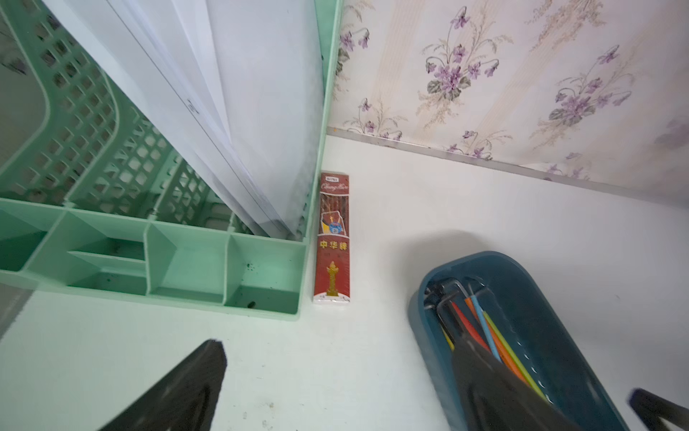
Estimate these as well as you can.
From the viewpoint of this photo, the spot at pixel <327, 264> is 0.330 metres away.
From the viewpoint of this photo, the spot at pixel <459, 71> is 0.406 metres away.
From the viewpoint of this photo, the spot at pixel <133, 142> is 0.318 metres away.
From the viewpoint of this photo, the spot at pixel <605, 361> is 0.339 metres away.
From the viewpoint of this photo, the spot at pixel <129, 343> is 0.271 metres away.
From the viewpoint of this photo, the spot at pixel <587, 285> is 0.394 metres away.
